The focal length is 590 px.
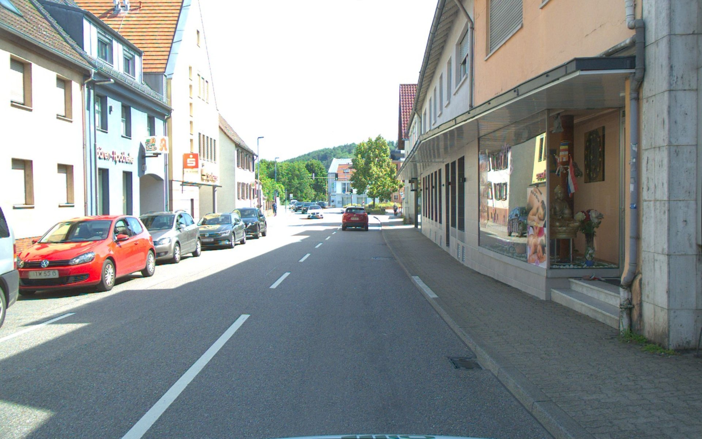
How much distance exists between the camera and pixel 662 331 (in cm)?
624

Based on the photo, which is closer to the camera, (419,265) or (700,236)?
(700,236)

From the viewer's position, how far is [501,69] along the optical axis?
1164 cm

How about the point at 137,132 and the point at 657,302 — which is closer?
the point at 657,302

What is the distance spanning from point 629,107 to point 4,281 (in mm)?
8292

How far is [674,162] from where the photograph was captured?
613 centimetres

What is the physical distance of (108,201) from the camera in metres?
22.5

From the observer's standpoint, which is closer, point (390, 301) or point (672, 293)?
point (672, 293)

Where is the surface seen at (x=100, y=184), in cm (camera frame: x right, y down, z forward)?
(-937, -108, 2162)

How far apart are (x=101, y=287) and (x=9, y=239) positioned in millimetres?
3692

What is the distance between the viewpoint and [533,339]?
669 cm

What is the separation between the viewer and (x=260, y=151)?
60.5 meters

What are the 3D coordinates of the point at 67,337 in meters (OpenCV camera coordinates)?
(-3.49, 1.40, 7.14)

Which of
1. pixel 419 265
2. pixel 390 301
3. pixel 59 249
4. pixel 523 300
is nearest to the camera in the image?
pixel 523 300

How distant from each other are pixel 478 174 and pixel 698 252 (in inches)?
283

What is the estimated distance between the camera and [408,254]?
19.5 m

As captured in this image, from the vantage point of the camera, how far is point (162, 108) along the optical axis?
92.2 ft

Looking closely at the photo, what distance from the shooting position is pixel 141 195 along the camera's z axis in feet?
84.8

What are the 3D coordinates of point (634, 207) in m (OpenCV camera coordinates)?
(3.03, -0.09, 6.44)

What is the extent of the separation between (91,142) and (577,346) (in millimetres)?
19168

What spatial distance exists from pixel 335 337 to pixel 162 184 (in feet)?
80.3

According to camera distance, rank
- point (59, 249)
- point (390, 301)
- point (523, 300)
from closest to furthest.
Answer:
point (523, 300) → point (390, 301) → point (59, 249)

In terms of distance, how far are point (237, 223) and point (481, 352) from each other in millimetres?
20668
